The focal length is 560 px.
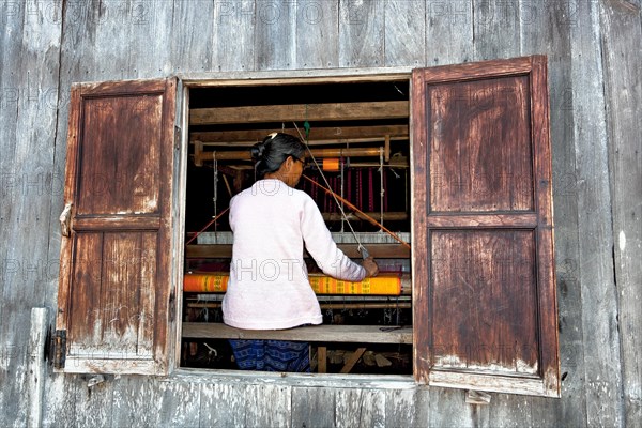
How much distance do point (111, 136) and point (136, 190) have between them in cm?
35

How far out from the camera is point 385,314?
176 inches

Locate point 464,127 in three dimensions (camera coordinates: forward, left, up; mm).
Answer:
(2799, -715, 428)

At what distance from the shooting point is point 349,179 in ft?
17.5

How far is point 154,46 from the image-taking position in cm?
328

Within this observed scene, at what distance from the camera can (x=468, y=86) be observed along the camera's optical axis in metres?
2.82

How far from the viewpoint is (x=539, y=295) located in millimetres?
2621

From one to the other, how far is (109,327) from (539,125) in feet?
7.98

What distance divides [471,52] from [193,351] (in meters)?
3.13

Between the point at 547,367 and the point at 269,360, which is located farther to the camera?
the point at 269,360

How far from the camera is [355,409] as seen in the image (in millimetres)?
2922

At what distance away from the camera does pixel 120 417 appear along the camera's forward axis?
3.12m

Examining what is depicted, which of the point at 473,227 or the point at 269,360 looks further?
the point at 269,360

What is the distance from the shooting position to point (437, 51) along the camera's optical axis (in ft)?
9.80

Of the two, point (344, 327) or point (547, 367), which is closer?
point (547, 367)

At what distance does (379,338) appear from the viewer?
3385 mm

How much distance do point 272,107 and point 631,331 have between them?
9.19 ft

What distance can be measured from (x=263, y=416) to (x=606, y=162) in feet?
7.23

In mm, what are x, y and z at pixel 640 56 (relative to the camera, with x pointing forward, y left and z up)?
(2891, -1640, 810)

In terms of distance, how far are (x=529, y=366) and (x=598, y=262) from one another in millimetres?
641

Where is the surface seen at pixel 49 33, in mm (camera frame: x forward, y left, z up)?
(3443, 1659, 1102)
